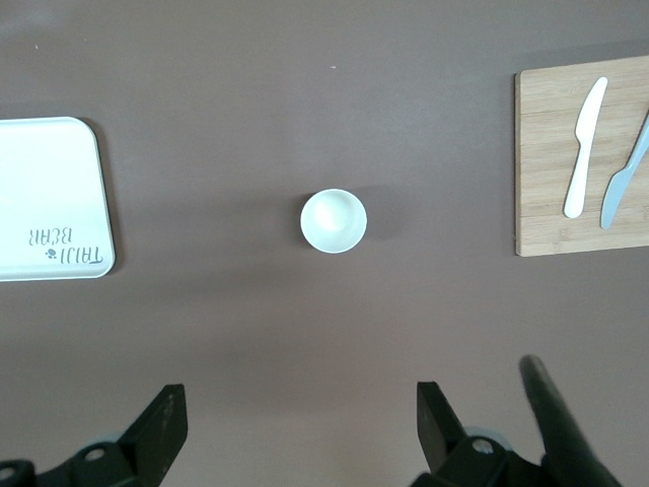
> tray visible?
yes
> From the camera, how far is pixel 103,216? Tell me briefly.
The depth is 543 millimetres.
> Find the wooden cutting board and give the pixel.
579,161
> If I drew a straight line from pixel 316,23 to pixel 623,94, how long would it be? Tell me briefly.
They're about 390 millimetres apart.
